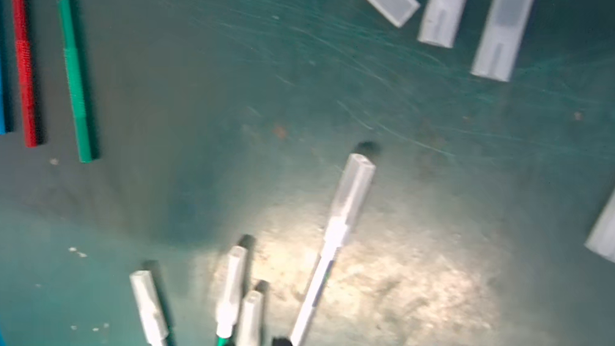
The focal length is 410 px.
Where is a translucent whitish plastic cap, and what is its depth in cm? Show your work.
Pixel: (236, 260)
Edge pixels: (221, 338), (241, 246)
Size in the image = √((241 - 221)² + (338 - 246)²) = 94 px
True size ≈ 5.2 cm
Depth = focal length · true size / size in the image = 410 · 5.2 / 94 = 22.7 cm
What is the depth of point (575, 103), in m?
0.152
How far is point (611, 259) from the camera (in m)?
0.155
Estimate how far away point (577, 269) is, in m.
0.160
